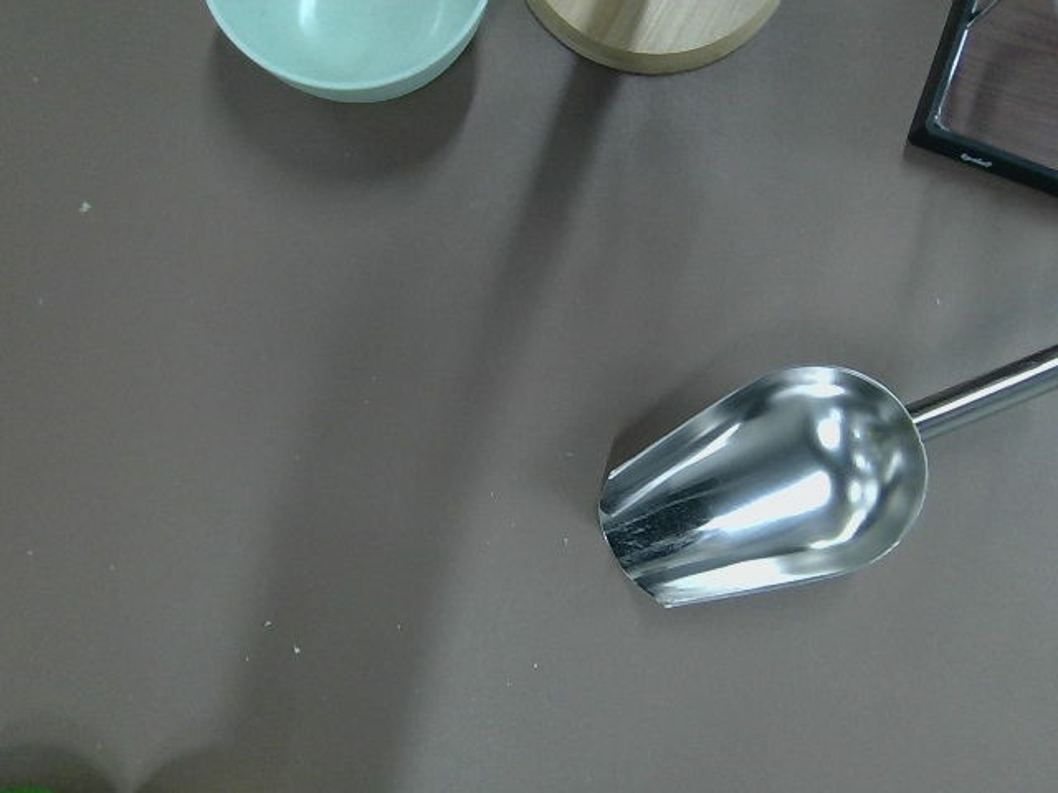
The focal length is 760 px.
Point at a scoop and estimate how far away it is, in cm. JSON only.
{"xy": [769, 488], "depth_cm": 36.1}
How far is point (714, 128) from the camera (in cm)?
39.2
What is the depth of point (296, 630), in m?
0.379
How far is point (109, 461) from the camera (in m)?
0.381
